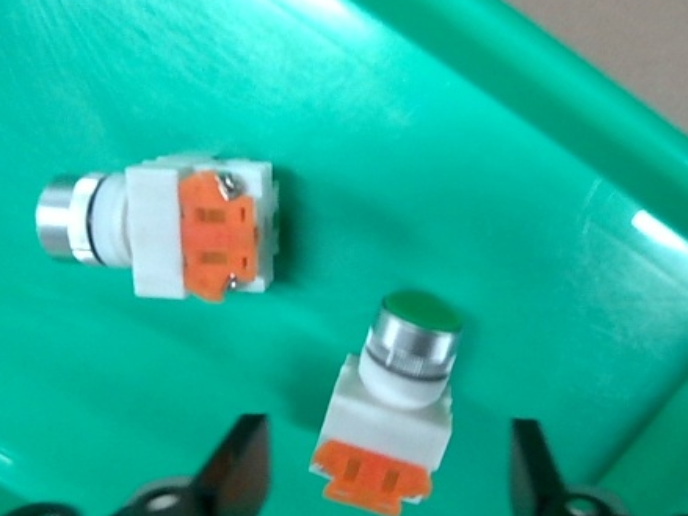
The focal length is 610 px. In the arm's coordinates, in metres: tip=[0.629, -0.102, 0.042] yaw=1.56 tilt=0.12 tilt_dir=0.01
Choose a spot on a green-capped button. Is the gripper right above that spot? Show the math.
Green-capped button: at (395, 405)
Where the gripper would land: (391, 439)
Gap right in the picture ≈ 0.002 m
Gap up in the picture ≈ 0.010 m
Picture right, in the arm's axes = (cos(yaw), sin(yaw)) = (cos(1.56), sin(1.56)) = (0.011, 1.000)
Picture up, in the arm's axes = (-sin(yaw), cos(yaw)) = (-1.000, 0.011)
Move = gap right · picture right + gap up · picture up = 0.002 · (0.011, 1.000) + 0.010 · (-1.000, 0.011) = (-0.010, 0.002) m
Goal = tip + move = (0.629, -0.102) + (-0.010, 0.002) = (0.619, -0.100) m
Length of the move = √((-0.010)² + 0.002²) = 0.010 m
Lined up (within 0.02 m)? 0.010 < 0.02, so yes
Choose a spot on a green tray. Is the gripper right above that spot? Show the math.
Green tray: at (110, 13)
Where the gripper would land: (391, 439)
Gap right in the picture ≈ -0.081 m
Gap up in the picture ≈ 0.125 m
Picture right, in the arm's axes = (cos(yaw), sin(yaw)) = (cos(1.56), sin(1.56)) = (0.011, 1.000)
Picture up, in the arm's axes = (-sin(yaw), cos(yaw)) = (-1.000, 0.011)
Move = gap right · picture right + gap up · picture up = -0.081 · (0.011, 1.000) + 0.125 · (-1.000, 0.011) = (-0.126, -0.080) m
Goal = tip + move = (0.629, -0.102) + (-0.126, -0.080) = (0.503, -0.182) m
Length of the move = √((-0.126)² + (-0.080)²) = 0.149 m
Lined up (within 0.02 m)? 0.149 ≥ 0.02, so no
